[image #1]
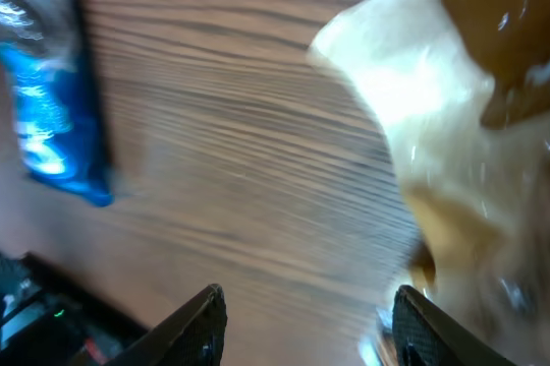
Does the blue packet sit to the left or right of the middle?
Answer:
Left
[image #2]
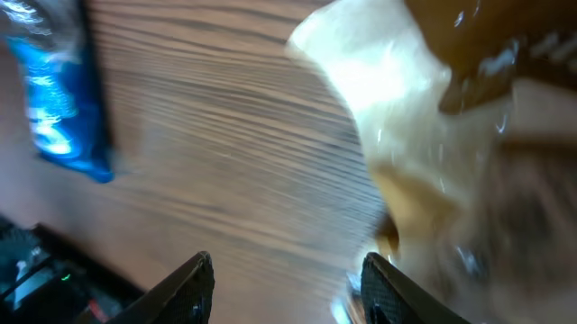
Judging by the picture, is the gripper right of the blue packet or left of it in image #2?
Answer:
Right
